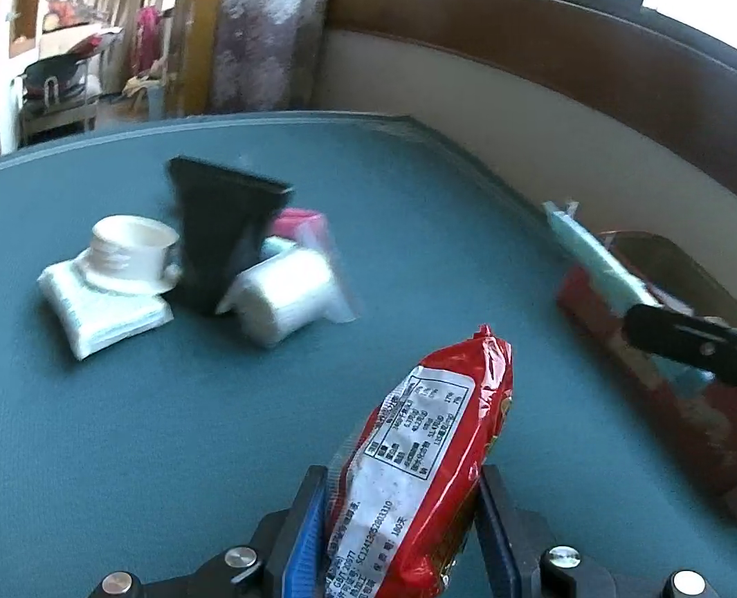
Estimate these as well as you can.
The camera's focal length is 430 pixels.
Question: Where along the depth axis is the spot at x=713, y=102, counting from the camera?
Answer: 271 mm.

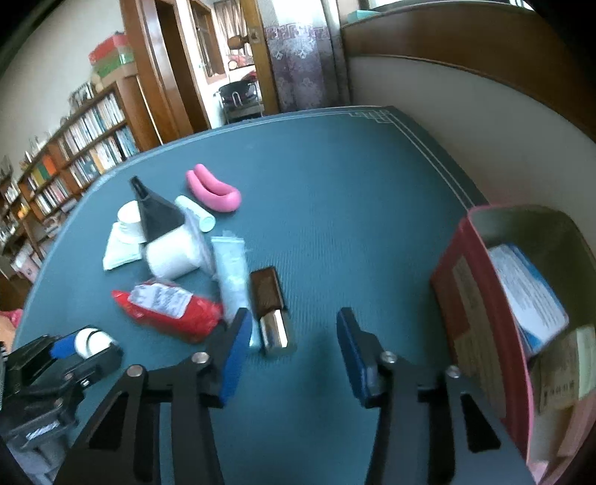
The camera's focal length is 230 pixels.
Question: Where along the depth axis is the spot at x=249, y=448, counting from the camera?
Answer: 96 mm.

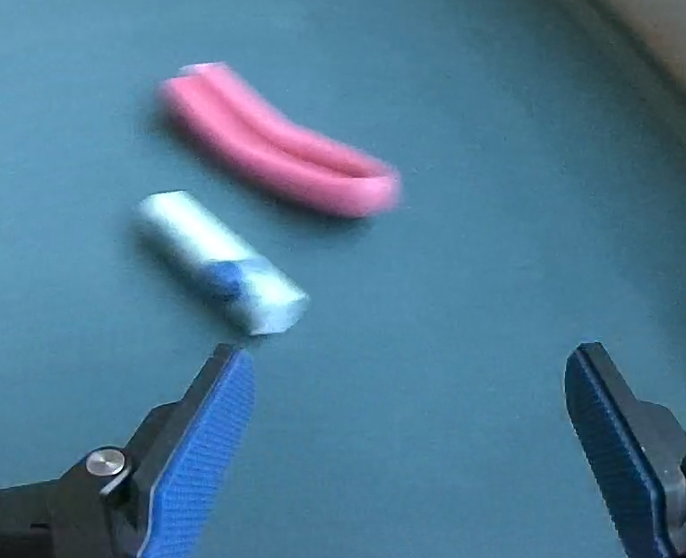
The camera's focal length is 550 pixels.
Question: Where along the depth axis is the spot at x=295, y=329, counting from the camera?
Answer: 203 mm.

